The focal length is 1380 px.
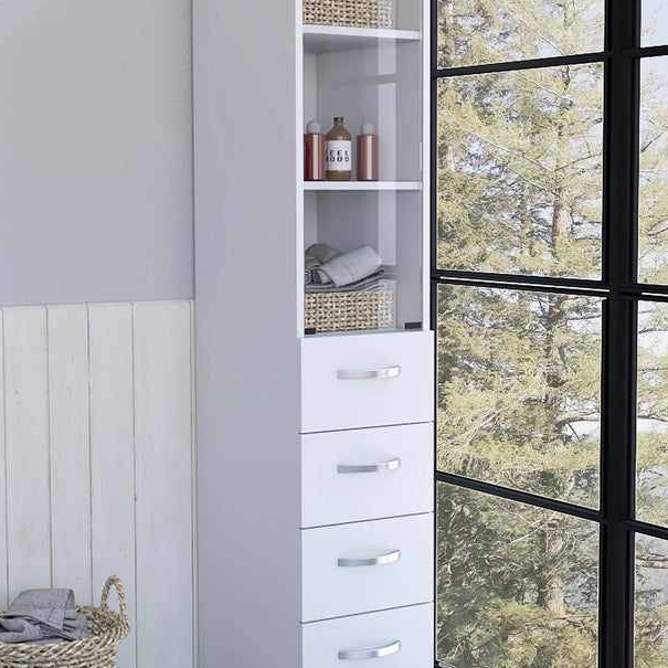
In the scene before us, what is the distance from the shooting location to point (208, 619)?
323 centimetres

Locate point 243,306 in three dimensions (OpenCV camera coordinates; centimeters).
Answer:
(-20, -6, 303)

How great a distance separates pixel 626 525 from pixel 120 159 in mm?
1371

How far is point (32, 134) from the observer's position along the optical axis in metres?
3.02

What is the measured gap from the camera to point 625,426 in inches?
113

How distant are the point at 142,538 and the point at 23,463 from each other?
13.3 inches

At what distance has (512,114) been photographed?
3.17 meters

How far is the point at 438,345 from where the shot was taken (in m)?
3.42

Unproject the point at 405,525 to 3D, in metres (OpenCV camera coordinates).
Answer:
(0.16, 0.41, 2.98)

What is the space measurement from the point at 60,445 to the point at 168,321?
0.37 metres

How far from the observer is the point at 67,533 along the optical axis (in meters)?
3.12

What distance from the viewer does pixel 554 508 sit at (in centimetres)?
309

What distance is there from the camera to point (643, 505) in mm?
2861

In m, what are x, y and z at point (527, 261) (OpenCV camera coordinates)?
(0.44, -0.17, 3.14)

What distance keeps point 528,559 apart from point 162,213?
1.16 metres

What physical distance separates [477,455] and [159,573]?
80 centimetres

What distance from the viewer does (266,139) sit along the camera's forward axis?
2914mm

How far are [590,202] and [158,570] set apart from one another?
1.29 metres
